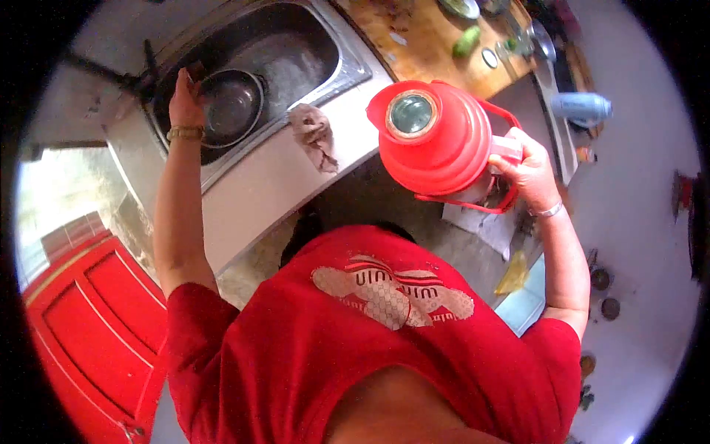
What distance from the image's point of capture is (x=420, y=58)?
0.444 m

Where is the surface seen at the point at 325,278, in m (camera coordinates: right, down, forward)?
(-0.038, 0.051, 0.232)

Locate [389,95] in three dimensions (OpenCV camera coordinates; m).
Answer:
(0.028, -0.134, 0.197)

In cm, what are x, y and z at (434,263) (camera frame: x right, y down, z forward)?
(9.7, 4.5, 29.0)

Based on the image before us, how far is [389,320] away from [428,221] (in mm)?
1333

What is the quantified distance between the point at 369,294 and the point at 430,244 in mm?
1395

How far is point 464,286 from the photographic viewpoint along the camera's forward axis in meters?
0.253

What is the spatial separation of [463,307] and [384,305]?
0.298 feet

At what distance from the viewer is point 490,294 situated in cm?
189.8

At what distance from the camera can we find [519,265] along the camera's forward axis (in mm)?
1794

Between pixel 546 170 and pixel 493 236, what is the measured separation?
5.778 feet

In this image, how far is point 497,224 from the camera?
1.698 meters

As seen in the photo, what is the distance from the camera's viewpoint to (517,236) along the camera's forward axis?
1748 mm

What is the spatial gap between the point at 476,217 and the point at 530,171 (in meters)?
1.502

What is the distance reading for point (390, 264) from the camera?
0.927 feet

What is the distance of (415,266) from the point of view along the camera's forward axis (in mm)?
280

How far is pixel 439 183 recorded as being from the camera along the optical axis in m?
0.240
